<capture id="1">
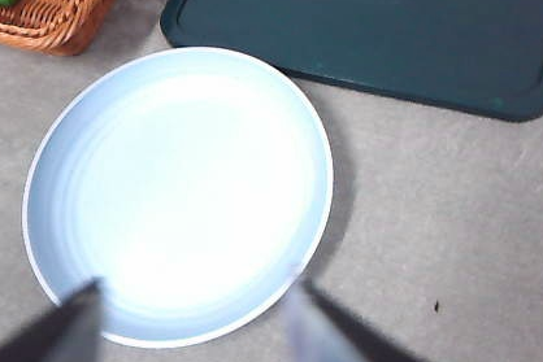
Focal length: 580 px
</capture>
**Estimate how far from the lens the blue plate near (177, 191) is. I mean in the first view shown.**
~385 mm

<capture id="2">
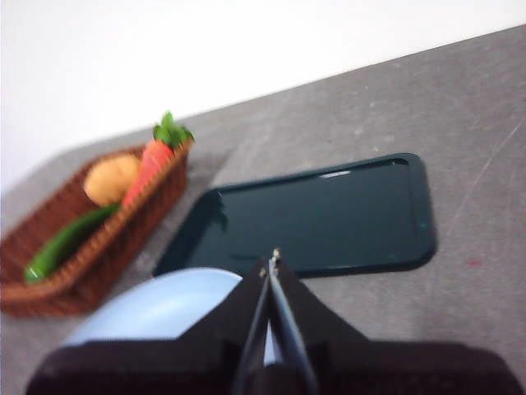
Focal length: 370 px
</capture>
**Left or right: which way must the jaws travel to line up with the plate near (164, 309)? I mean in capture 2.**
Left

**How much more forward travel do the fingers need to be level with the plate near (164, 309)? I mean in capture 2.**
~166 mm

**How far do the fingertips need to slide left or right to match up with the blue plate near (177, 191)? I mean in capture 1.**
14 mm to the left

